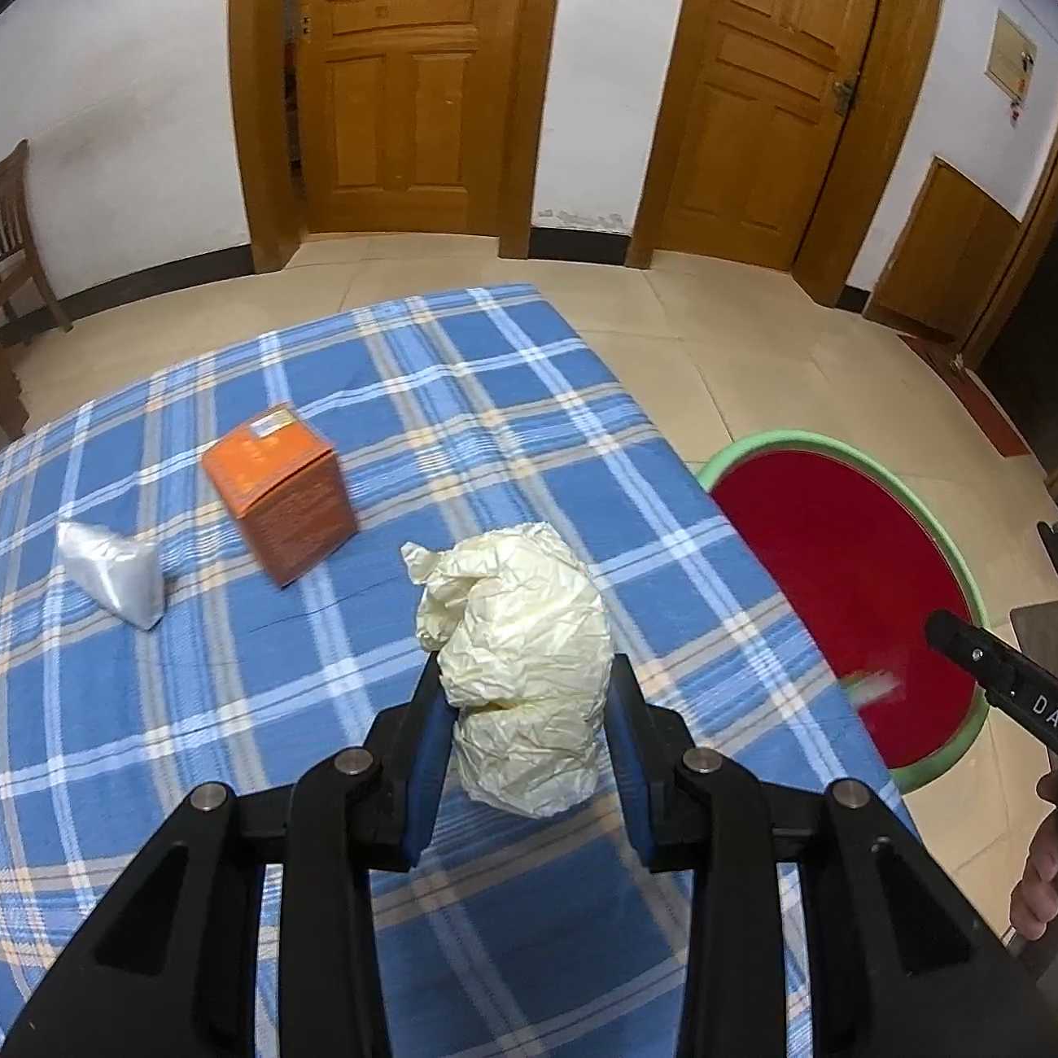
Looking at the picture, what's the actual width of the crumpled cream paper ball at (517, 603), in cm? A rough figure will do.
4 cm.

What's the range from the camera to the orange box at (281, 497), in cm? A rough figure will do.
16 cm.

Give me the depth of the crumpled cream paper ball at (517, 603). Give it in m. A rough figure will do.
0.10 m.

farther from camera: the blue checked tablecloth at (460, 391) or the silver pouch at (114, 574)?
The blue checked tablecloth.

